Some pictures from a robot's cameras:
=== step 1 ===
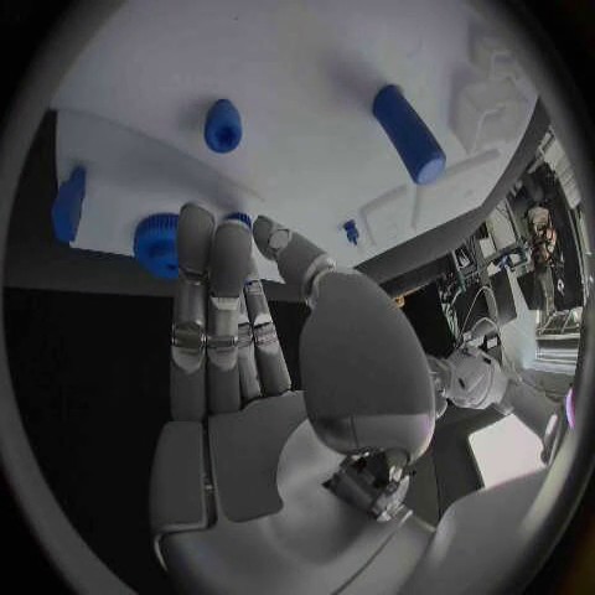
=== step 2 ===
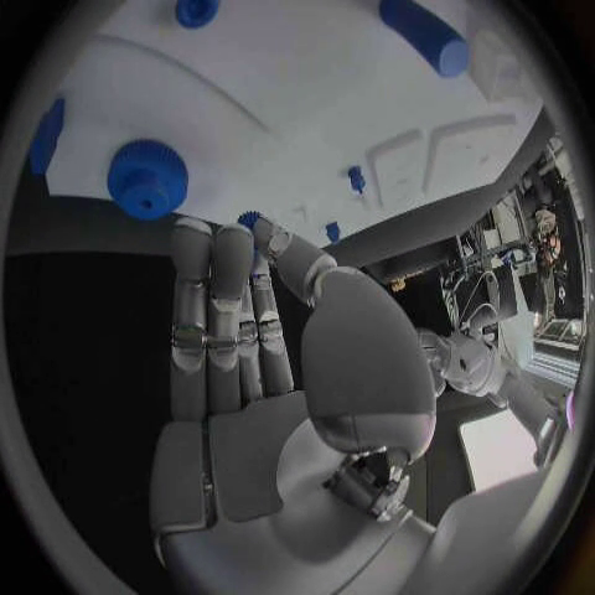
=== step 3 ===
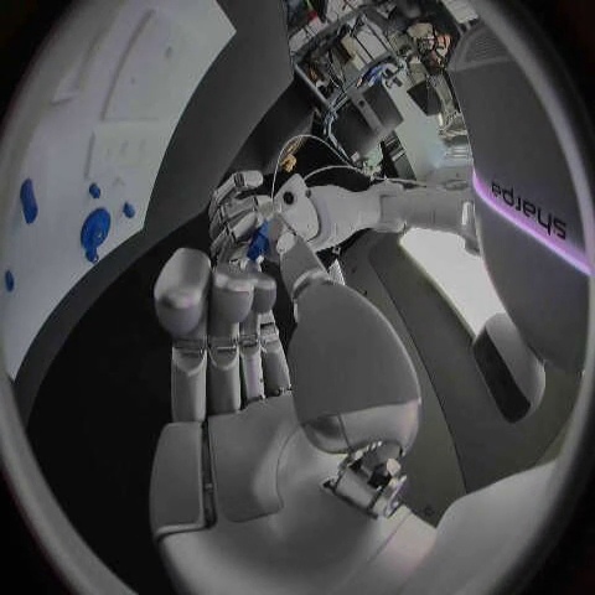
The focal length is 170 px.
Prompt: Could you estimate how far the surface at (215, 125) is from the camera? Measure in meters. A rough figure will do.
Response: Approx. 0.30 meters

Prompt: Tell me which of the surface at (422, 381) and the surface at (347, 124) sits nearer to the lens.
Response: The surface at (347, 124)

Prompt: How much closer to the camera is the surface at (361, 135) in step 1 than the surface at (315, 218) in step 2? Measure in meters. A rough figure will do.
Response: 0.14 meters

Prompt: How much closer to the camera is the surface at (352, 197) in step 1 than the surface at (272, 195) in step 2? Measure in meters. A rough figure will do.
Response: 0.02 meters

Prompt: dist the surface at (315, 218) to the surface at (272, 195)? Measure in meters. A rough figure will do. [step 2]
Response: Approx. 0.08 meters

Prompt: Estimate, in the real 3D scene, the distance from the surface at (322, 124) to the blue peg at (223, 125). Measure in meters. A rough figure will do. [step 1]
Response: Approx. 0.05 meters

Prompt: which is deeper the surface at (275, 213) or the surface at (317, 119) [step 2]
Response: The surface at (275, 213)

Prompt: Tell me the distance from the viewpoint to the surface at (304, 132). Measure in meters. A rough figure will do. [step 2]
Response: Approx. 0.09 meters

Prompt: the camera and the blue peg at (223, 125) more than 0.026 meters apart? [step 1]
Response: Yes

